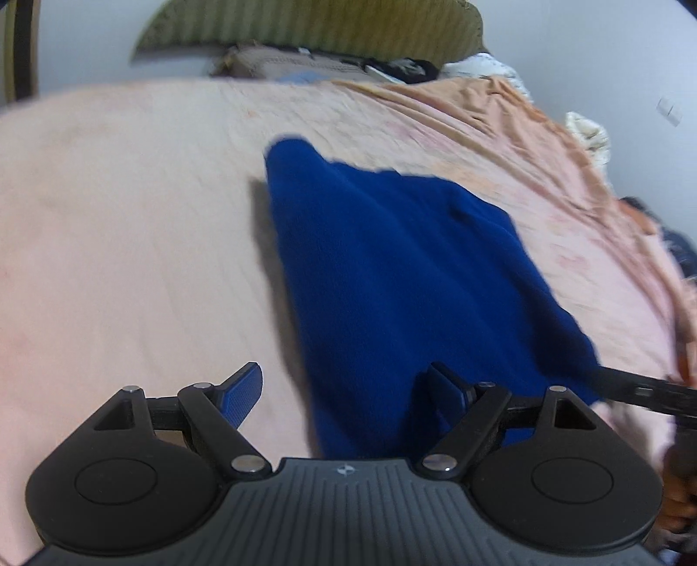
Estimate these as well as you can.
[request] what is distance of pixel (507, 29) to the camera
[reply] 135.8 cm
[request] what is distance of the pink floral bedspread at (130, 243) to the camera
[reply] 17.6 cm
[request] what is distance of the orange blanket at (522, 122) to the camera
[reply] 65.1 cm
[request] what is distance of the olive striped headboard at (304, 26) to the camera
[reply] 102.7 cm
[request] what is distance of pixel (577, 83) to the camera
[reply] 139.3 cm
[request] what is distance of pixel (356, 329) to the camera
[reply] 15.0 cm
